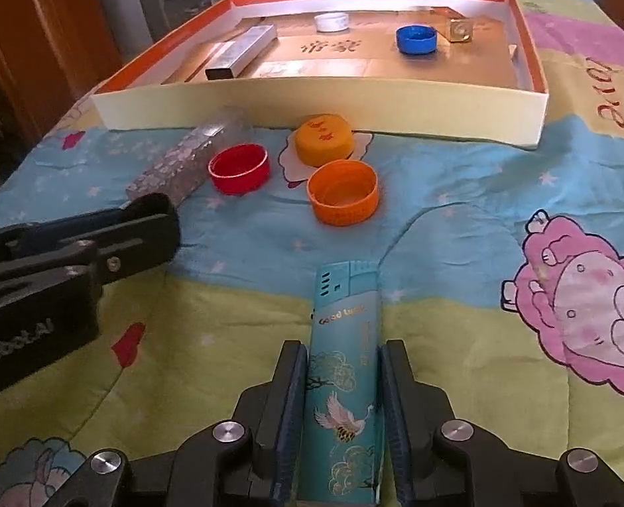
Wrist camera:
**please estimate depth for the point at 176,380**
Estimated at 5.4 inches.

**What's the distance to the cartoon-print quilt @ 607,309 from the camera position?**
4.8 inches or so.

**need distance the point at 65,462 to the teal lighter @ 344,382**
Estimated: 4.4 inches.

**How much distance separates the camera from the teal lighter @ 344,382?**
About 4.4 inches from the camera.

**Tell me which of the point at 312,15 and the point at 215,375 sits nearer to the lens.**
I'd say the point at 215,375.

**Quick one: depth of the point at 278,240?**
6.7 inches.

